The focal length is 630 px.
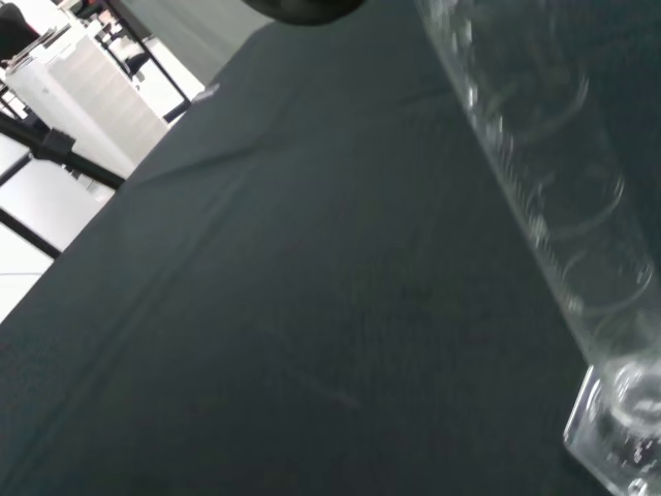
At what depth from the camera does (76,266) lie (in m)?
0.64

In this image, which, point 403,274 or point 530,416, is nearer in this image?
point 530,416

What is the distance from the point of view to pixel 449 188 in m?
0.38

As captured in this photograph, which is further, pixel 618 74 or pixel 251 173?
pixel 251 173

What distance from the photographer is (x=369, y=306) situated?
34.3cm

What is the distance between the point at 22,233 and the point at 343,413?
0.92 metres

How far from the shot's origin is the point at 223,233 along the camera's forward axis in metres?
0.51

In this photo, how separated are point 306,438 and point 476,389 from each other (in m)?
0.09

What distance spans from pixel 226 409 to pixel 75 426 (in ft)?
0.45

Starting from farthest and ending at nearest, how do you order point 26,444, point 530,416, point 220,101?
point 220,101 > point 26,444 > point 530,416

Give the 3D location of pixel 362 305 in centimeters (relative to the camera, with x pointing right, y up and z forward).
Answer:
(1.6, -3.1, 34.7)

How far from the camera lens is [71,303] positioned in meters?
0.58

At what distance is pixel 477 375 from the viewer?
27.1 cm

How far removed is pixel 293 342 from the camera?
35.8 cm

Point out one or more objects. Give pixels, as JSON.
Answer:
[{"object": "cylinder", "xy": [538, 195]}]

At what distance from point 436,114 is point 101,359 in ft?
0.99

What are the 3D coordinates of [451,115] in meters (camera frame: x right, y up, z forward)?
(0.082, 0.093, 0.439)

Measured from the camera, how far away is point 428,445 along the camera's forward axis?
261 mm
